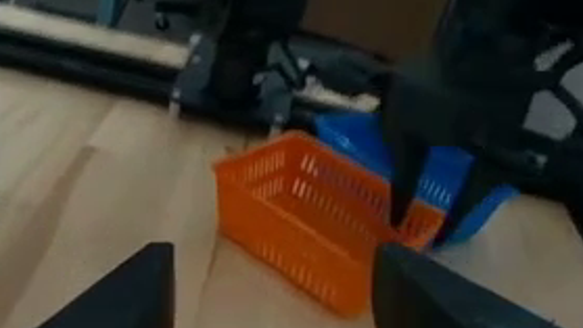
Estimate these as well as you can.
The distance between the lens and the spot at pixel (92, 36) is 0.841 meters.
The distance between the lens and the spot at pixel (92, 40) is 0.825 meters.
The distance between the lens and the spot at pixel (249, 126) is 0.718 meters.
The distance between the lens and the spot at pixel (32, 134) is 0.614 meters.
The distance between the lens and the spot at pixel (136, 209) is 0.552 meters.
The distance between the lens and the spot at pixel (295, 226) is 0.484 meters.
